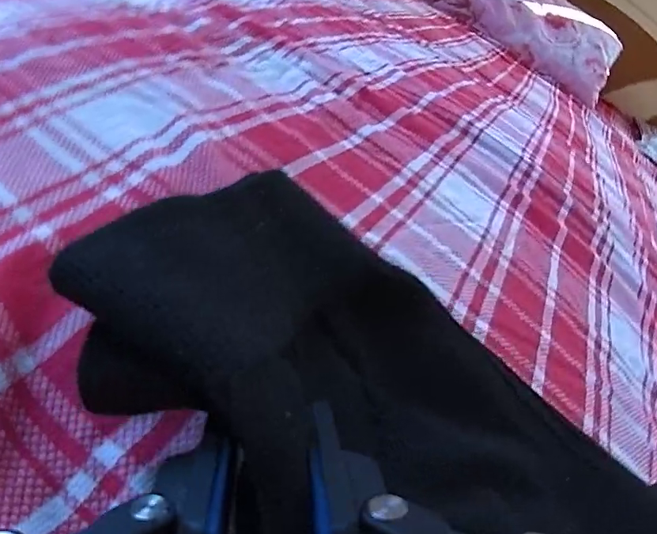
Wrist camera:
From the lens, point <458, 392> is about 0.159 meters away.
Looking through the camera, point <620, 13> is about 1.272 meters away.
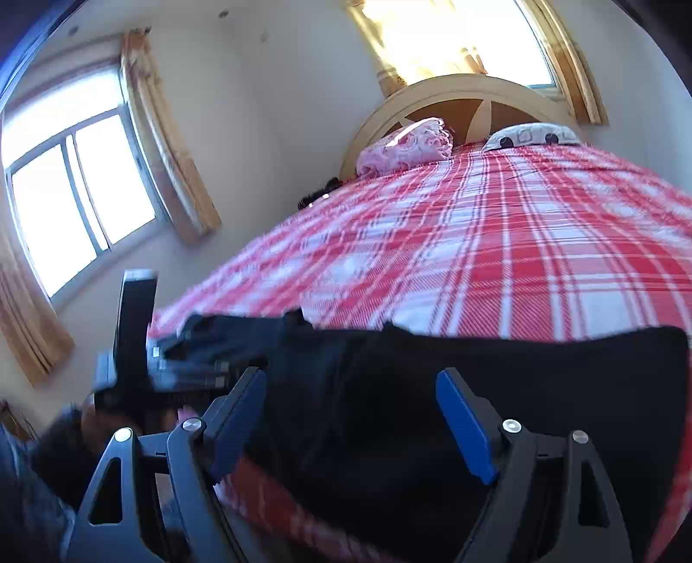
From the lens, point <267, 325> is about 0.312 meters away.
Looking through the camera, point <400, 256> is about 0.374 meters away.
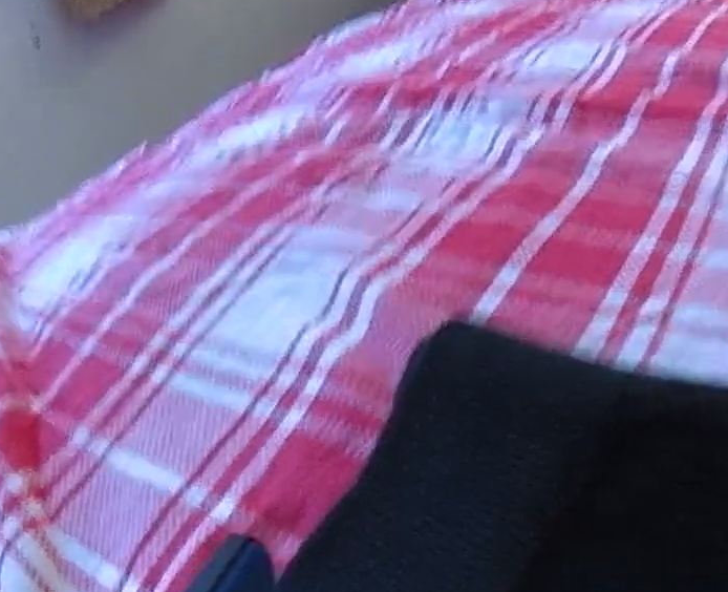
From the lens, point <393, 229> is about 0.263 meters away.
Looking through the camera, point <138, 291> is about 0.281 meters away.
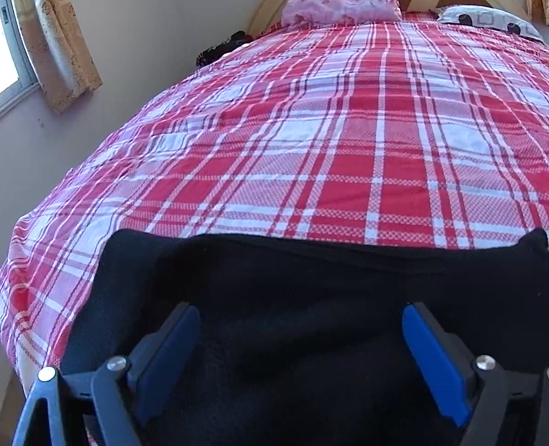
From the lens, point <291, 227> is about 0.164 meters away.
Looking through the camera, point <198, 191> is about 0.217 meters away.
